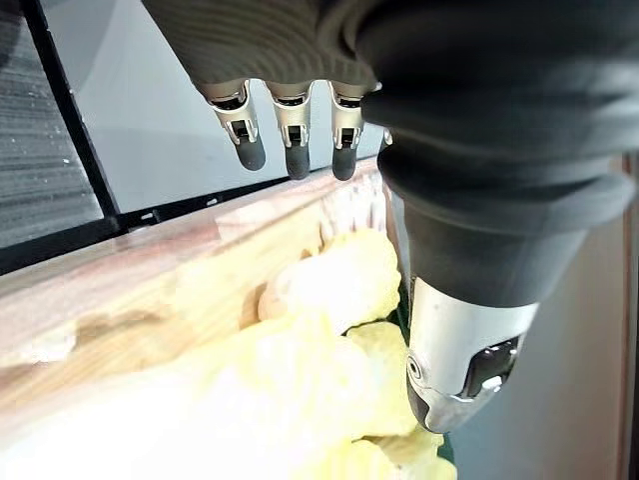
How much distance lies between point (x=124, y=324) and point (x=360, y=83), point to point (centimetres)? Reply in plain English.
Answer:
The distance of point (x=124, y=324) from point (x=360, y=83) is about 17.2 cm.
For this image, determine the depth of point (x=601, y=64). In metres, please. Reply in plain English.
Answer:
The distance between the lens and point (x=601, y=64) is 0.044 m.
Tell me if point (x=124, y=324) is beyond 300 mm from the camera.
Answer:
Nope
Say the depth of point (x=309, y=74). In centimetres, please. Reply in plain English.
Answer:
The range from the camera to point (x=309, y=74) is 8.6 cm.
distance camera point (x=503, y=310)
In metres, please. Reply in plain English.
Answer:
From the lens, point (x=503, y=310) is about 0.084 m away.
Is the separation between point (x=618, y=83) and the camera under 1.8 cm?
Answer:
Nope
